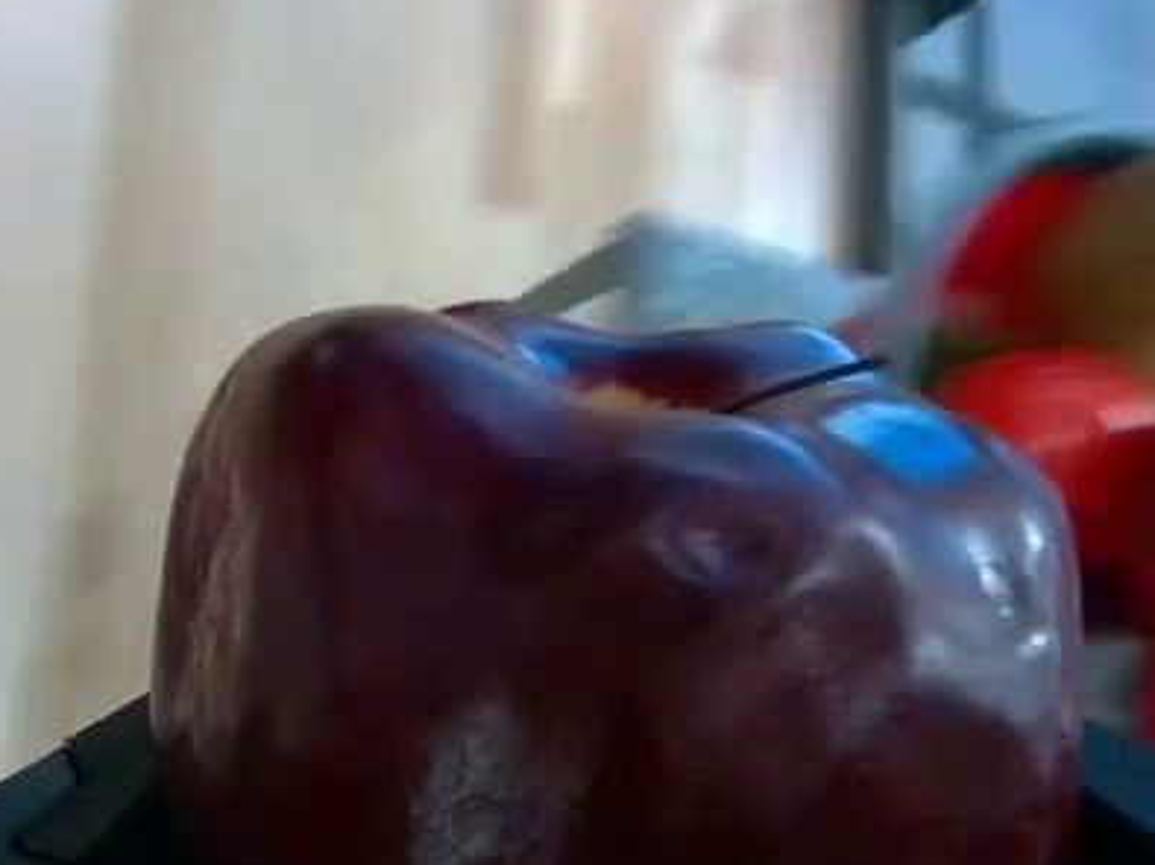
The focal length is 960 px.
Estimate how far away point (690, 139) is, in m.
0.45
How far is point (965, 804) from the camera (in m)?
0.06
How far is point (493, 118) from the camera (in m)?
0.41
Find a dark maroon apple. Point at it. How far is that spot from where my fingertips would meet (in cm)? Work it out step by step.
Where the fingertips would meet: at (585, 674), depth ≈ 10.9 cm
Dark maroon apple: at (620, 649), depth ≈ 5.8 cm
Forward = object depth − fingertip depth = 5.8 − 10.9 = -5.1 cm
Right of the fingertips ≈ -0.3 cm
Down from the fingertips ≈ -1.0 cm
Straight-line distance = √(forward² + right² + down²) = √((-5.1)² + (-0.3)² + (-1.0)²) = 5.2 cm
